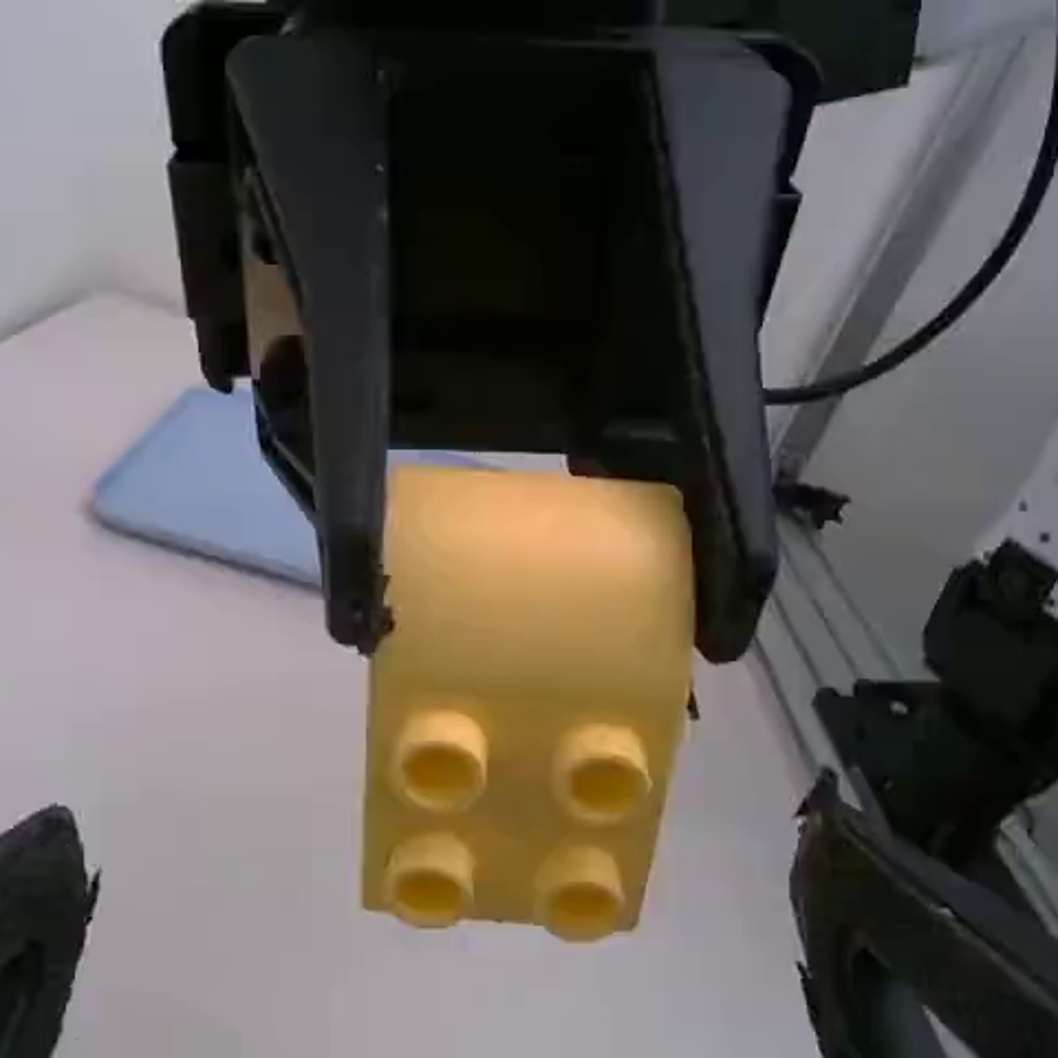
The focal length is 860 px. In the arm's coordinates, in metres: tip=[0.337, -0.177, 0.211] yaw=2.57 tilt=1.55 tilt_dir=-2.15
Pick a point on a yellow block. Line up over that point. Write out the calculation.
Yellow block: at (530, 640)
Where the gripper would land: (442, 849)
Gap right in the image ~ 0.002 m
Gap up in the image ~ 0.001 m
Image right, in the arm's axes = (cos(yaw), sin(yaw)) = (cos(2.57), sin(2.57)) = (-0.841, 0.541)
Image up, in the arm's axes = (-sin(yaw), cos(yaw)) = (-0.541, -0.841)
Move = gap right * image right + gap up * image up = 0.002 * (-0.841, 0.541) + 0.001 * (-0.541, -0.841) = (-0.002, 0.000) m
New position = tip + move = (0.337, -0.177) + (-0.002, 0.000) = (0.335, -0.177) m
Distance to move = sqrt((-0.002)**2 + 0.000**2) = 0.002 m
Lined up before the move (within 0.02 m)? 0.002 < 0.02, so yes
